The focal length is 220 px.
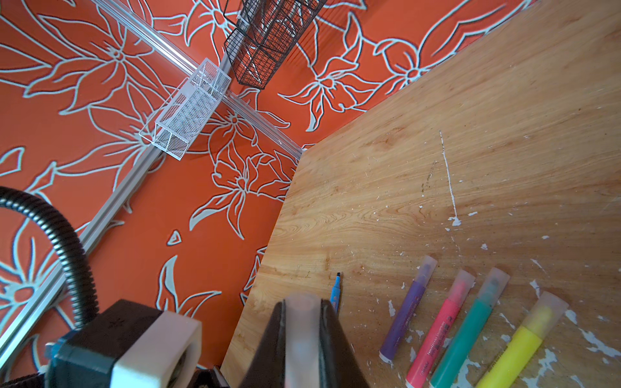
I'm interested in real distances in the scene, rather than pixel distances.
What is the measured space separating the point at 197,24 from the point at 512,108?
0.76 m

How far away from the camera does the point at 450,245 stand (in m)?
0.28

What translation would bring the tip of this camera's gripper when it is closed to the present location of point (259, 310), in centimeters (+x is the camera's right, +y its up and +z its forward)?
(-11.3, -24.9, 47.3)

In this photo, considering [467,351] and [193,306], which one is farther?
[193,306]

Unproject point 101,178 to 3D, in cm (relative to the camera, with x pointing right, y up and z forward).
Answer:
(-51.9, 2.1, 55.8)

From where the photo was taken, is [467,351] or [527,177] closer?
[467,351]

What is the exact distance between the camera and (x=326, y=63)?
59.9cm

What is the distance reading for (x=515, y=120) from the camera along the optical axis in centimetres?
29.3

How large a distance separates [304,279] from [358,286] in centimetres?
15.5

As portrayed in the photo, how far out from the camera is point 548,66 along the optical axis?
0.29m

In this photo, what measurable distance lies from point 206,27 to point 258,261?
0.69 meters

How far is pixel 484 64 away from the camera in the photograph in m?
0.38

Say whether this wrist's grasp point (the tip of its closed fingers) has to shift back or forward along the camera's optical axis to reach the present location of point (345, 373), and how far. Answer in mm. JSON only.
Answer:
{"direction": "back", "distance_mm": 35}

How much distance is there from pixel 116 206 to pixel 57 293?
0.646 feet

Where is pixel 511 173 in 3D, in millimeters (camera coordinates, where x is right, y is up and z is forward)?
(254, 16, 265)

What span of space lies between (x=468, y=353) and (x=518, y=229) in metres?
0.13

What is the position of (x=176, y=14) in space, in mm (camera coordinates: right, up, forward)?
(-361, 461, 619)

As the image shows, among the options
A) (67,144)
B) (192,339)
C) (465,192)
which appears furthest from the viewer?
(67,144)

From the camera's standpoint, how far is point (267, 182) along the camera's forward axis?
0.84 metres

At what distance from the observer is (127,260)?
1.815 ft

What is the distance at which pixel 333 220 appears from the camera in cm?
50.7

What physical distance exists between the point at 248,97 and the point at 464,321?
80.6 cm

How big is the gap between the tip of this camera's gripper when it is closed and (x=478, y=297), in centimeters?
22.8

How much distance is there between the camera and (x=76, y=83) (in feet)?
1.87

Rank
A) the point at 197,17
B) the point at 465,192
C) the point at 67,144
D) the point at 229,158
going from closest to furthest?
the point at 465,192 → the point at 67,144 → the point at 197,17 → the point at 229,158

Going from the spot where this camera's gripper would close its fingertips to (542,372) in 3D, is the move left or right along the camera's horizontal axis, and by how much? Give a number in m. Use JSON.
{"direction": "right", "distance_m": 0.197}

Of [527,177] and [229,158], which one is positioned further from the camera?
[229,158]
